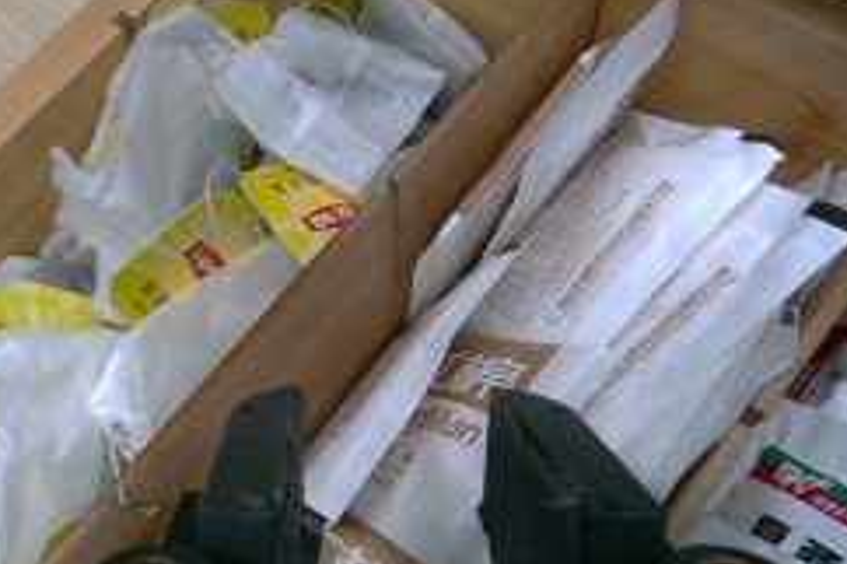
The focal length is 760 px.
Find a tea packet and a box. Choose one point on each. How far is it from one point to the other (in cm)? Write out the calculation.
Tea packet: at (183, 338), depth ≈ 15.0 cm
Box: at (799, 64), depth ≈ 14.0 cm
Gap in the image plane ≈ 12.6 cm
Depth gap = 15.0 − 14.0 = 1.0 cm
Distance = √(gap in the image plane² + depth gap²) = √(12.6² + 1.0²) = 12.6 cm
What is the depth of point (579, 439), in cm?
8.4
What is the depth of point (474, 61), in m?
0.182
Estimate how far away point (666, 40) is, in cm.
14.6
